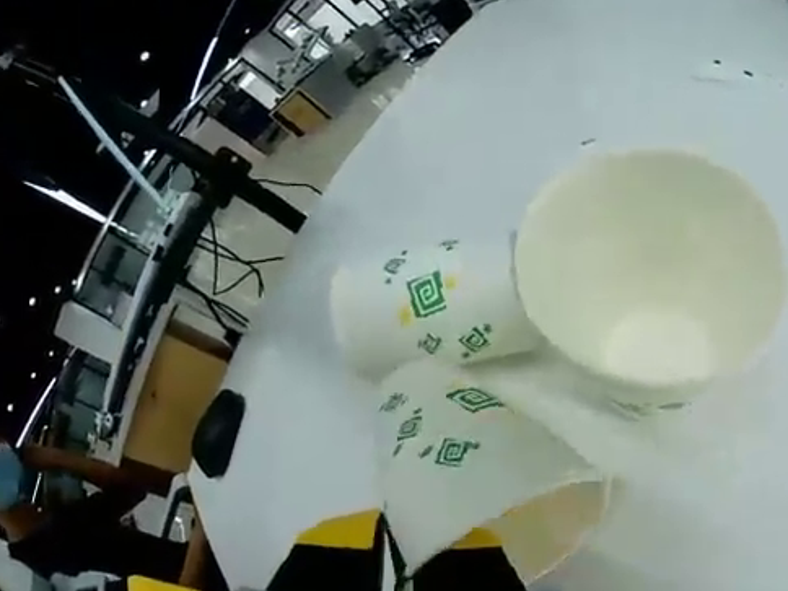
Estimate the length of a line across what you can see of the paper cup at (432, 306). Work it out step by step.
Physical size: about 5.0 cm
Opposite edges: (422, 248), (442, 359)
Size in pixels = sqrt((442 - 422)^2 + (359 - 248)^2) = 113 px
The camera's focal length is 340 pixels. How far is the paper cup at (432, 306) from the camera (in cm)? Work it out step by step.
Depth = focal length * physical size / size in pixels = 340 * 5.0 / 113 = 15.0 cm
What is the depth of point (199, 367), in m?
1.564
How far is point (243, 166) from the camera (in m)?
0.419
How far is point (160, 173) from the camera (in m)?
4.197
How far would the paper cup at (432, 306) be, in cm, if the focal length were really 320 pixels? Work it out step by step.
Depth = focal length * physical size / size in pixels = 320 * 5.0 / 113 = 14.2 cm
